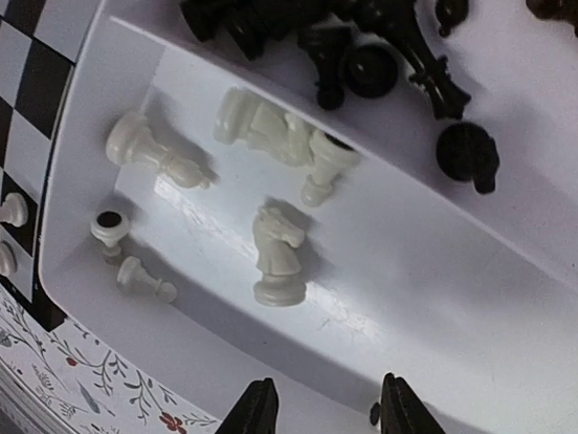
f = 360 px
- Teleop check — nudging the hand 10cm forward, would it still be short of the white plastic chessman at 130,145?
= No.
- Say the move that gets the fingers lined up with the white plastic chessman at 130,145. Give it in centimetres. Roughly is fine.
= left: 6 and up: 6
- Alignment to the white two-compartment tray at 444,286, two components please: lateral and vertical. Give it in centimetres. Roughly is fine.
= right: 4 and up: 1
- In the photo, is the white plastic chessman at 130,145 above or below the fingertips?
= Above.
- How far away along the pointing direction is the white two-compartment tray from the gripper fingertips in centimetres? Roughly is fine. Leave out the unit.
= 3
